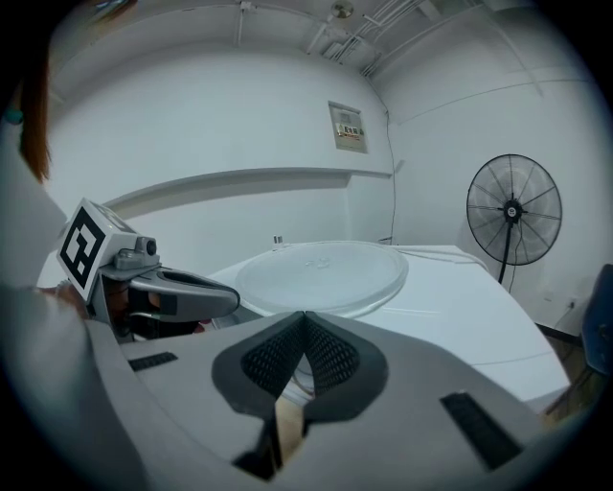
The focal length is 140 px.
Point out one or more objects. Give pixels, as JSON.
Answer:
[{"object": "plate", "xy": [324, 274]}, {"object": "fan", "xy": [511, 211]}]

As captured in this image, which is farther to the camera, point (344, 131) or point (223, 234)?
point (344, 131)

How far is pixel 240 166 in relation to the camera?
0.902 metres

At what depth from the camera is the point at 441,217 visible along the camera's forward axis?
1.125 m

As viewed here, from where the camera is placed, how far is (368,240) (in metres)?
1.539

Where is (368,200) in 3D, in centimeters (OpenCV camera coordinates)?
(66.5, -44.3, 146.7)

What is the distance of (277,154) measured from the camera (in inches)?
39.21

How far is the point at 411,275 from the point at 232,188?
1.211 m

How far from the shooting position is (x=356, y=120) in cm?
127.1

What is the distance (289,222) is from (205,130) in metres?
0.984

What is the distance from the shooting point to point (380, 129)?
1381 millimetres

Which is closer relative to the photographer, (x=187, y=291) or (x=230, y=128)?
(x=187, y=291)

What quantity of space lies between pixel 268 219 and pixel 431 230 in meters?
1.625

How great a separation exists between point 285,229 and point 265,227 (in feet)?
0.575

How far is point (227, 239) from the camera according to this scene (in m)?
1.056

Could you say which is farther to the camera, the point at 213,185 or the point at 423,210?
the point at 423,210

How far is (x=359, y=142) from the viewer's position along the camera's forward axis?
131.0 centimetres

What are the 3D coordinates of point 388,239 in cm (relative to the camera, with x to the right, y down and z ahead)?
(99.0, -3.0, 162.1)
